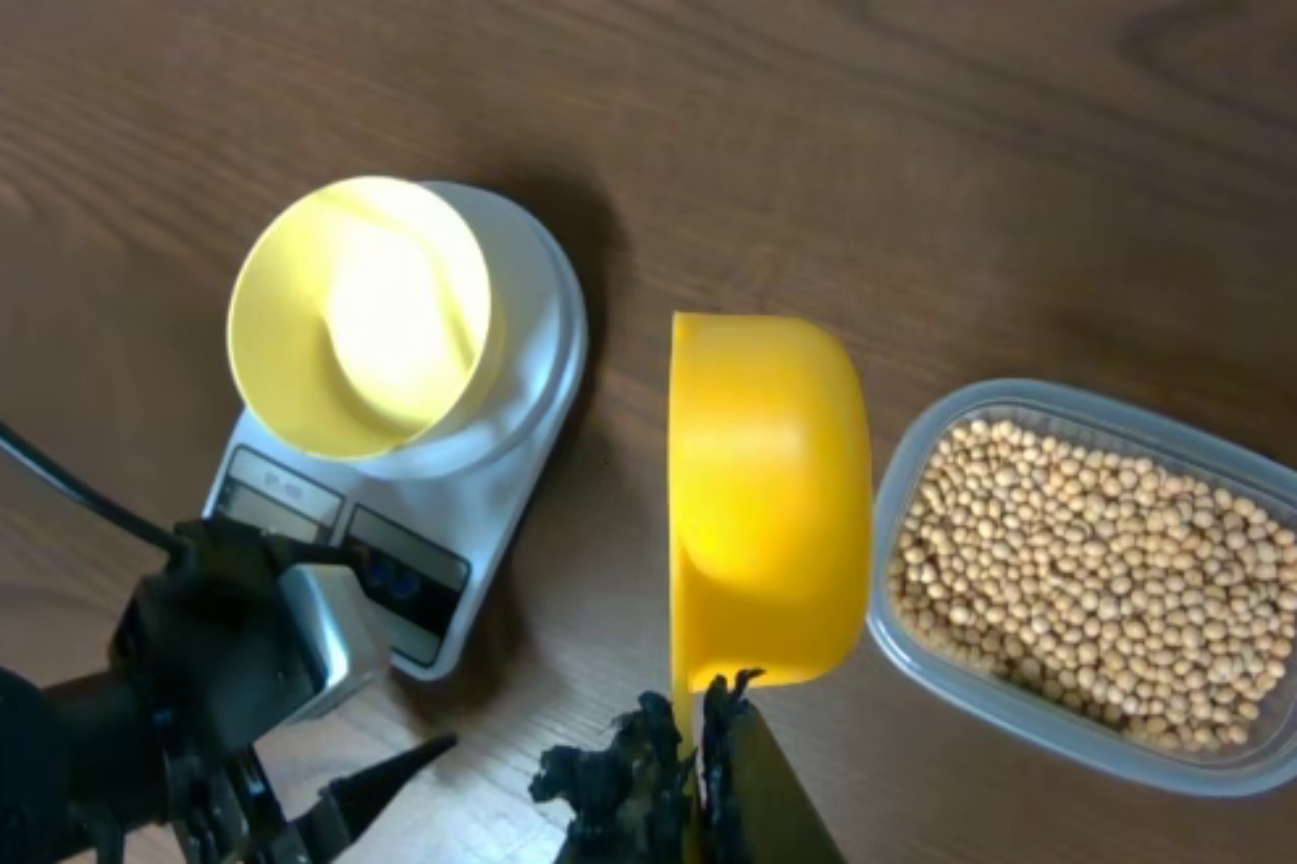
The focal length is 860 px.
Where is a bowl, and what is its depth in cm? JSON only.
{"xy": [1075, 416], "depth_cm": 30.9}
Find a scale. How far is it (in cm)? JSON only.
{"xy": [421, 502], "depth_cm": 39.7}
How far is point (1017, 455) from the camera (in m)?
0.327
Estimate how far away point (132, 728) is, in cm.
27.7
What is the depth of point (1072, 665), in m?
0.307
